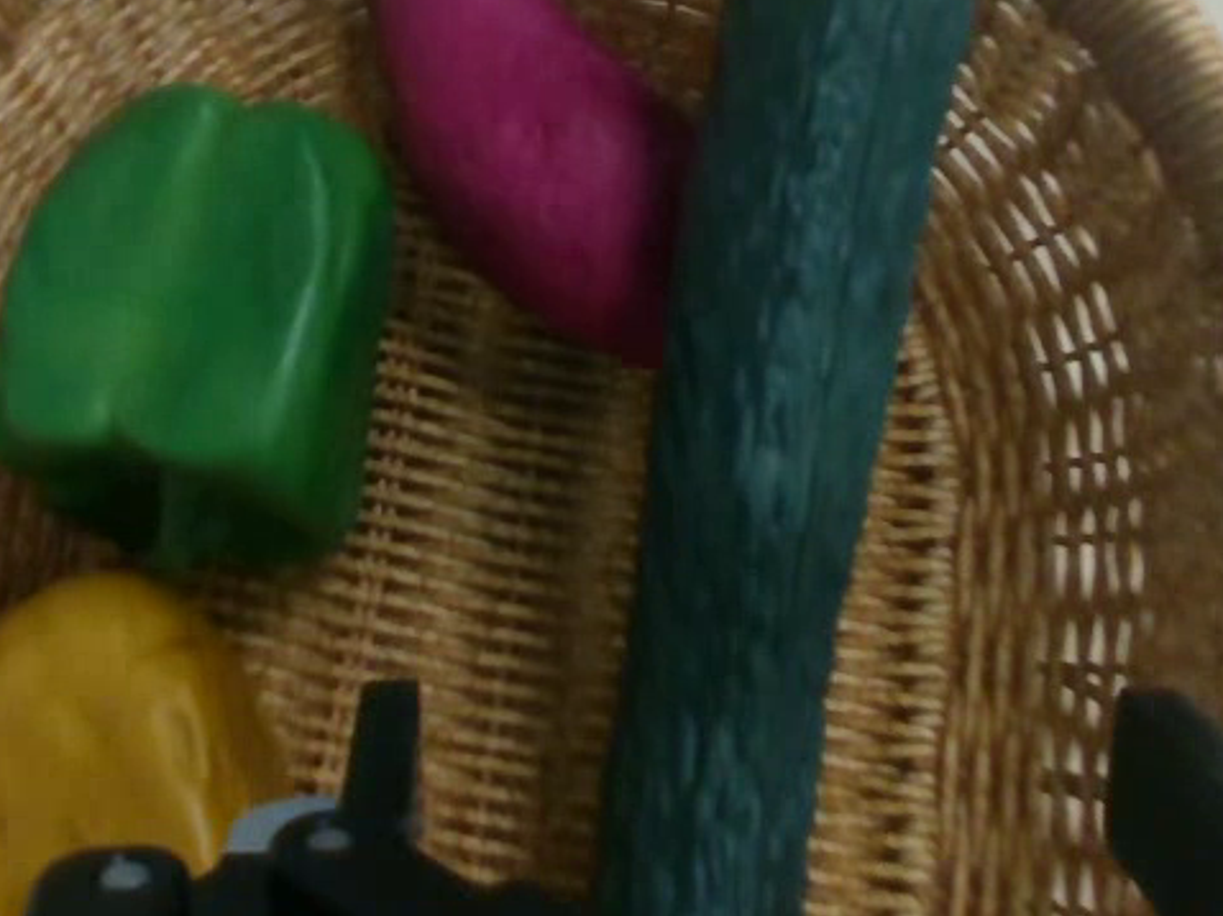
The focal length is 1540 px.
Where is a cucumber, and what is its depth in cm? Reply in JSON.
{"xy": [809, 349], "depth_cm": 24.1}
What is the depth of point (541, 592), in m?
0.308
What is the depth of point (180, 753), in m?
0.257
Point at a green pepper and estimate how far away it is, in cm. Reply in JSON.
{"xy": [193, 326], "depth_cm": 26.4}
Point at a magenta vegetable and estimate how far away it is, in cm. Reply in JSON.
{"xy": [523, 118], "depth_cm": 28.9}
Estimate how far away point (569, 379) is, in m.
0.320
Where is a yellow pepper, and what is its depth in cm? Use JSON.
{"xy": [90, 758], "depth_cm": 25.7}
